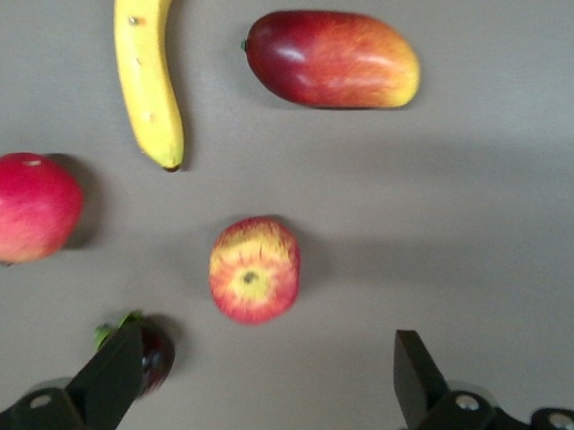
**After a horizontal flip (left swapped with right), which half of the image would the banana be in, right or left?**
Right.

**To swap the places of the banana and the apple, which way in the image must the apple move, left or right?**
Left.

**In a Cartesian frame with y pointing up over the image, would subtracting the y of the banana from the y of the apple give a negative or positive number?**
Negative.

